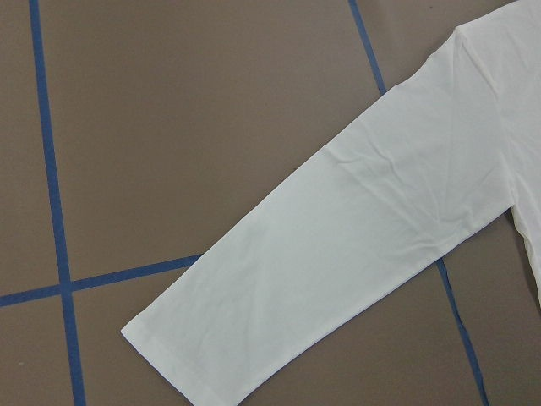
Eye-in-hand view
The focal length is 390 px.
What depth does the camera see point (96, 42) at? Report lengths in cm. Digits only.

45.9

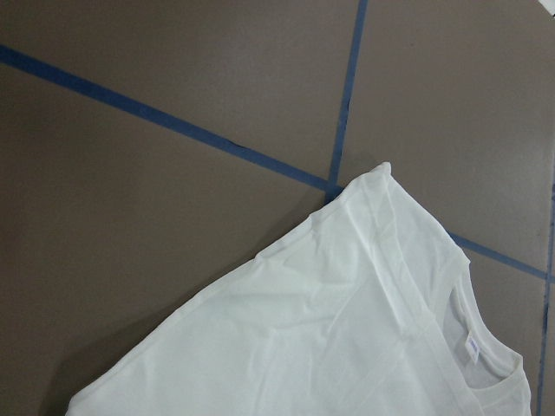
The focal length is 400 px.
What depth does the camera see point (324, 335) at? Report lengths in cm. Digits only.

33.6

